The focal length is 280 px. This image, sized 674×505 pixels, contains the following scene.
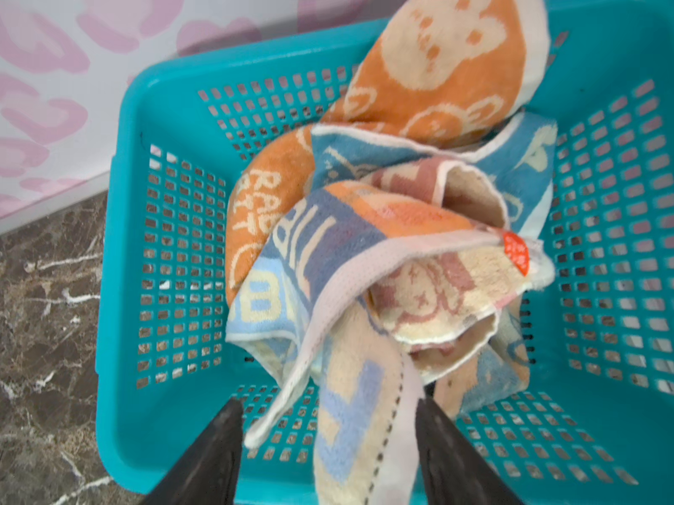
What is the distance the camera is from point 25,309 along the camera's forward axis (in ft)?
1.032

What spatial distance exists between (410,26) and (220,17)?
159 mm

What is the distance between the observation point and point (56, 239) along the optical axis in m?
0.321

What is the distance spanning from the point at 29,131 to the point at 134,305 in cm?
22.6

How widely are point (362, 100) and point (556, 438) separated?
226 millimetres

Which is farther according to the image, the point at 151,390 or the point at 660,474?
the point at 151,390

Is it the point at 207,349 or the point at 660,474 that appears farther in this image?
the point at 207,349

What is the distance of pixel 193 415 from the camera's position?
0.204 meters

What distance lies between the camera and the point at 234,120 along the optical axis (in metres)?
0.233

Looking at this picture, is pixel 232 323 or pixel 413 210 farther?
pixel 232 323

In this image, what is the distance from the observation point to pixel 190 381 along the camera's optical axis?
22.3 cm

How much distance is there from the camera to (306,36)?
186 millimetres

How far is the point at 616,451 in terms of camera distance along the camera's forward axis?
157mm

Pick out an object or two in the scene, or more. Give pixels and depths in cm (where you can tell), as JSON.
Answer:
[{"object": "cream towel", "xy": [362, 396]}, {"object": "teal basket", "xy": [170, 131], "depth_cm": 21.9}]

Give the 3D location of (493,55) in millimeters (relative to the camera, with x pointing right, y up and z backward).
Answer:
(86, 102, -159)

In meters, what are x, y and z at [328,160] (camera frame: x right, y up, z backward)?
(-0.006, 0.061, -0.202)

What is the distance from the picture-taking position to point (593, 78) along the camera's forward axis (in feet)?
0.628

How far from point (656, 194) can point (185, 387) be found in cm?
32.9
